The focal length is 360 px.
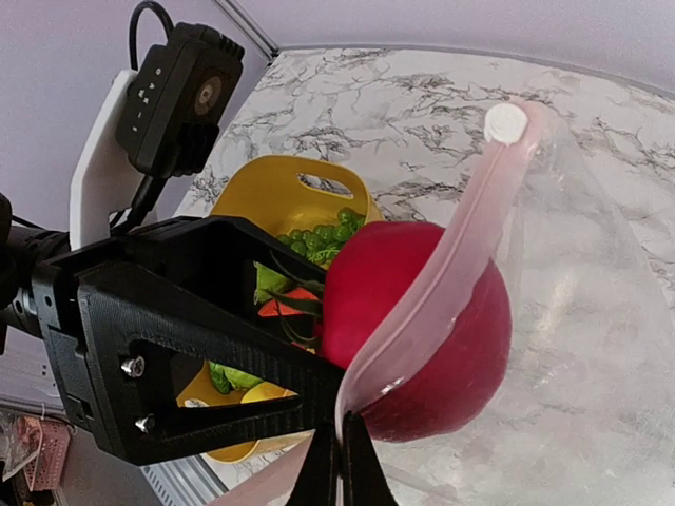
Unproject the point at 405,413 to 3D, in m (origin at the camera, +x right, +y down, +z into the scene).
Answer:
(0.021, 0.045, 0.092)

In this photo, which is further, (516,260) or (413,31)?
(413,31)

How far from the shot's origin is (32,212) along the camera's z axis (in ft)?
1.714

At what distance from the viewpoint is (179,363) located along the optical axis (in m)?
0.136

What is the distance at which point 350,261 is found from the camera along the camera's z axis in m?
0.100

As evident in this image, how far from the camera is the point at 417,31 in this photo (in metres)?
0.509

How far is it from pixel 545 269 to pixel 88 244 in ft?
1.198

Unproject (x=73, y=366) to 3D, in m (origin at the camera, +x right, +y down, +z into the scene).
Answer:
(-0.081, 0.037, 0.092)

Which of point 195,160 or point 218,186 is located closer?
point 195,160

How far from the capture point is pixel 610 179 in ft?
1.001

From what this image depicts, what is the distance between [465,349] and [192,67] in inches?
4.53

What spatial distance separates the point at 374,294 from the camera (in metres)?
0.092

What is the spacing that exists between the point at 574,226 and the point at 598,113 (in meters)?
0.157

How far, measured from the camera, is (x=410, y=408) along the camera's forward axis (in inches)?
3.60

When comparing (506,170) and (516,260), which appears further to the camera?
(516,260)

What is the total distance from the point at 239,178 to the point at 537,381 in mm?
391

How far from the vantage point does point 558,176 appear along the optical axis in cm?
33.7
